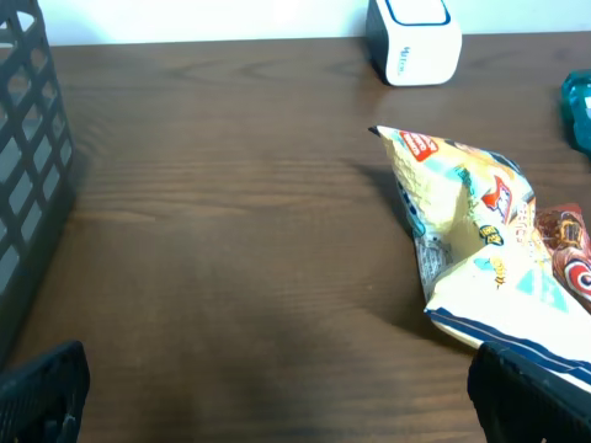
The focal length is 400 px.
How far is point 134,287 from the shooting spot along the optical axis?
0.26 metres

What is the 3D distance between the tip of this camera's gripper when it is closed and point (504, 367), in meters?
0.05

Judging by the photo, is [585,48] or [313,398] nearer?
[313,398]

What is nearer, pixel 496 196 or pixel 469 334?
pixel 469 334

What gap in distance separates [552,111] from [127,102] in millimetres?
472

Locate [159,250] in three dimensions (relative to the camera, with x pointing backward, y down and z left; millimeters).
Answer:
(-284, 21, 99)

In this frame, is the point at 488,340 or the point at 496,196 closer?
the point at 488,340

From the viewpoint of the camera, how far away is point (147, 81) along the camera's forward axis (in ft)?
1.50

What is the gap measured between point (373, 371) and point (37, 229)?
0.722 ft

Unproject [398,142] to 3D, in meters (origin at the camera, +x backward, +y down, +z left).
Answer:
(-0.276, -0.054, -0.070)

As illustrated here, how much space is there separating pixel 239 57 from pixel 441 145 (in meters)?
0.34

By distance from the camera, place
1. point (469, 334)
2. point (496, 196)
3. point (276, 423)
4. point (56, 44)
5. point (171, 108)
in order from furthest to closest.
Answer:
point (56, 44)
point (171, 108)
point (496, 196)
point (276, 423)
point (469, 334)

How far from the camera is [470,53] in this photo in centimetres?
56.2

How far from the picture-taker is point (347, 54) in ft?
1.76

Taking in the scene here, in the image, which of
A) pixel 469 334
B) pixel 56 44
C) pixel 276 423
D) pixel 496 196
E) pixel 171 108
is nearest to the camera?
pixel 469 334

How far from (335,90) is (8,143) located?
13.57 inches

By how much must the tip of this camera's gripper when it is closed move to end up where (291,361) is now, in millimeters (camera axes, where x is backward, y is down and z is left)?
(-139, 48, -3)

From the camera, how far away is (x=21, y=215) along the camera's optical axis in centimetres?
21.4

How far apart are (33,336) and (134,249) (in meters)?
0.08

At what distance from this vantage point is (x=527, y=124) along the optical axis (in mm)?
436

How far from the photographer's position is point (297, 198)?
1.089 feet

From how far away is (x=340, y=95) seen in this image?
45.9 centimetres

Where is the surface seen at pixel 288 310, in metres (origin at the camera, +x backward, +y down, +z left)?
(-0.257, 0.057, 0.005)

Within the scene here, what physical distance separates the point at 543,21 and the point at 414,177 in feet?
1.76

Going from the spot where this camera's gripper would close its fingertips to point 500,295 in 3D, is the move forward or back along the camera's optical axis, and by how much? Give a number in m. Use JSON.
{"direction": "forward", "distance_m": 0.093}

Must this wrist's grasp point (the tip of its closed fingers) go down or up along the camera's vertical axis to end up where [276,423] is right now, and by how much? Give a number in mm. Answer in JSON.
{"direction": "down", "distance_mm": 73}

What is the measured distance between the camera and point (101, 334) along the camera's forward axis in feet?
0.77
